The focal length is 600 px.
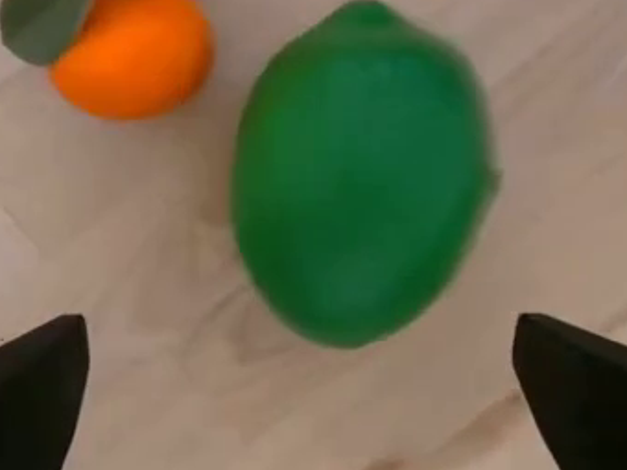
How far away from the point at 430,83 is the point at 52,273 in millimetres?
126

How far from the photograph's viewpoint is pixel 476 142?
0.147 m

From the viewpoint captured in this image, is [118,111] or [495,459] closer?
[118,111]

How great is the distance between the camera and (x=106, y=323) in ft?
0.620

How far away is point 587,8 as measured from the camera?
7.90 inches

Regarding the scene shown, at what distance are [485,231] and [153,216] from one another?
0.111 m

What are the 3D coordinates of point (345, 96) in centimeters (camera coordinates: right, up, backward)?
(0.7, 3.1, -13.7)

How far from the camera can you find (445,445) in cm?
22.3

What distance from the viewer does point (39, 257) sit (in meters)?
0.181

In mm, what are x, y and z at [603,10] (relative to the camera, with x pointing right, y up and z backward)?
(92, 72, -202)

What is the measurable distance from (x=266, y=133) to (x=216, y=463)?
0.127 meters

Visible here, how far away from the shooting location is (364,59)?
0.457 feet

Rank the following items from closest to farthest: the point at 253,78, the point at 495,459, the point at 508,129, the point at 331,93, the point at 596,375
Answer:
the point at 596,375, the point at 331,93, the point at 253,78, the point at 508,129, the point at 495,459

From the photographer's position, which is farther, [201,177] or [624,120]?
[624,120]

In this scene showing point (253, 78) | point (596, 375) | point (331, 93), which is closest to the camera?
point (596, 375)

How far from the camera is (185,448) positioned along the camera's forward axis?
20.4cm

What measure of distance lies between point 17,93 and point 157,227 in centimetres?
5.8

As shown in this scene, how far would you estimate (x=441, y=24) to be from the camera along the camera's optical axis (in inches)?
7.56

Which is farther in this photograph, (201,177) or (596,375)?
(201,177)

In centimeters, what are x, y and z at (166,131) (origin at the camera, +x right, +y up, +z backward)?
(-4.6, 3.2, -18.1)

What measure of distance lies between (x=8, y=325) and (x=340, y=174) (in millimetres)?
122

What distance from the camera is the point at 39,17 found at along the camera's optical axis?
136 millimetres

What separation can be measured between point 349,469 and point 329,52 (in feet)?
0.489
